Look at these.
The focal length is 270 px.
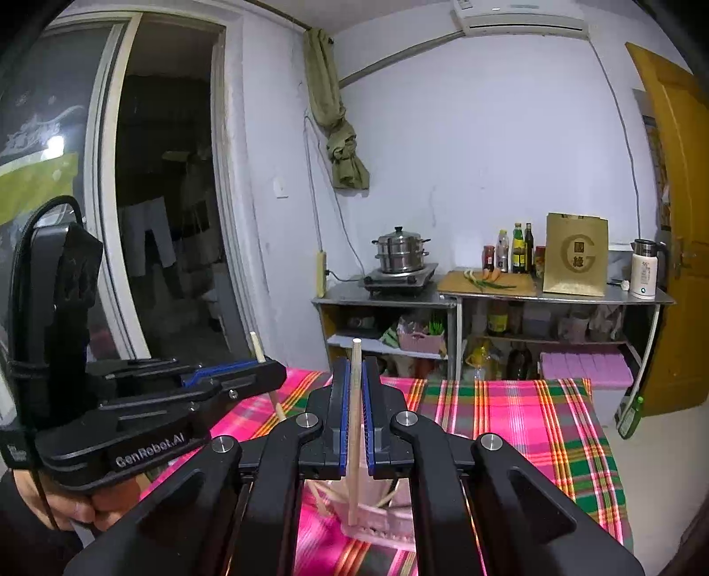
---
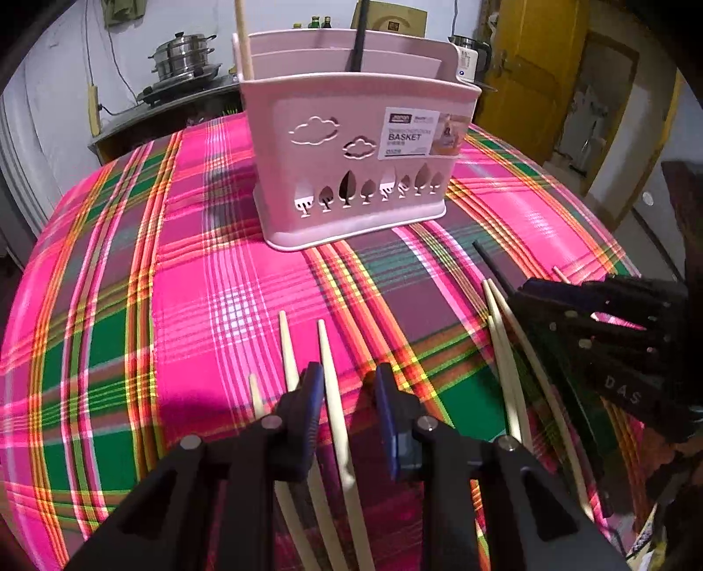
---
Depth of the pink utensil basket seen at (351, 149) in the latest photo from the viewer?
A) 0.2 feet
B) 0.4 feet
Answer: B
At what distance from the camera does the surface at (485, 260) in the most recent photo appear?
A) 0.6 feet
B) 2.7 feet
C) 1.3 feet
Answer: A
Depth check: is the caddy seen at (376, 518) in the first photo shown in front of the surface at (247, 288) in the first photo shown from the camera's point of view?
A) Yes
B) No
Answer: A
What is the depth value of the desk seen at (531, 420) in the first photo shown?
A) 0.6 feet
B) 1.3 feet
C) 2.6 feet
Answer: B
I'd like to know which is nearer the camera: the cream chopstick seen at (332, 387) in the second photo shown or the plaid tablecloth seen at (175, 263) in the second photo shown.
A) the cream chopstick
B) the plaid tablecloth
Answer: A
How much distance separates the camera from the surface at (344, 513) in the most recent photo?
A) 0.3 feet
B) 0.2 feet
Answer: A
